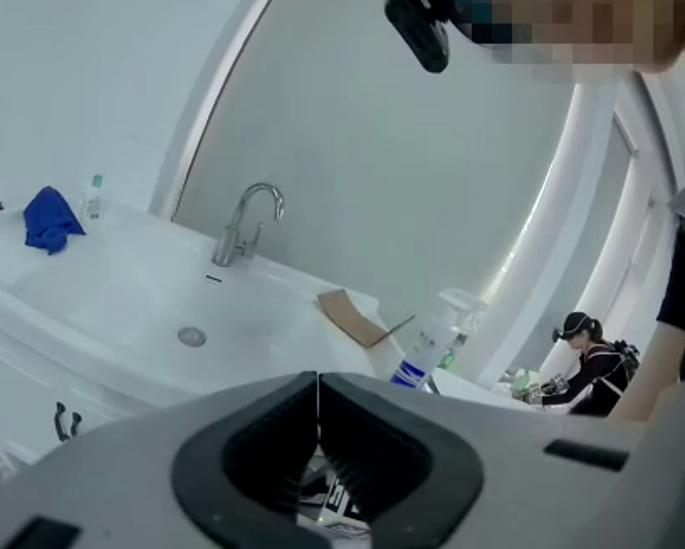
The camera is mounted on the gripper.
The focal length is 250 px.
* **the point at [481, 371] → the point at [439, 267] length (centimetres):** 66
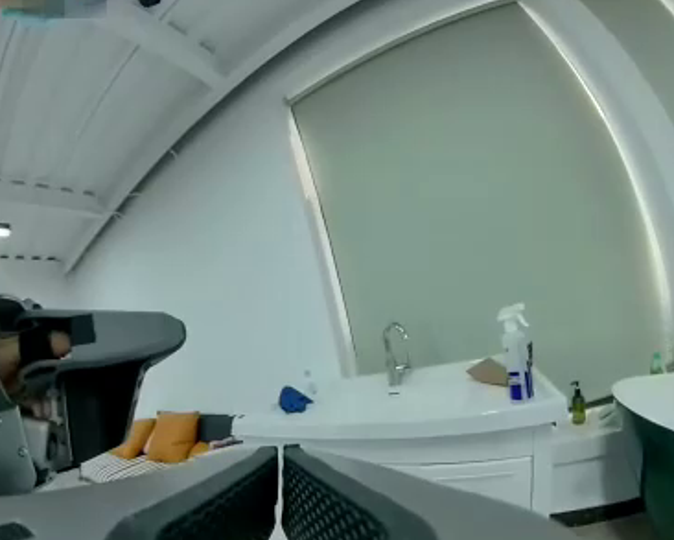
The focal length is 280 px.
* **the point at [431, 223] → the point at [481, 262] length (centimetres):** 29
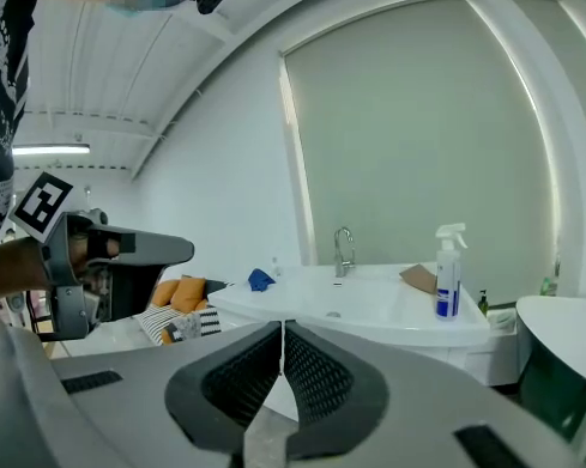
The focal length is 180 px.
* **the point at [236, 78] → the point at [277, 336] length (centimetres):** 199
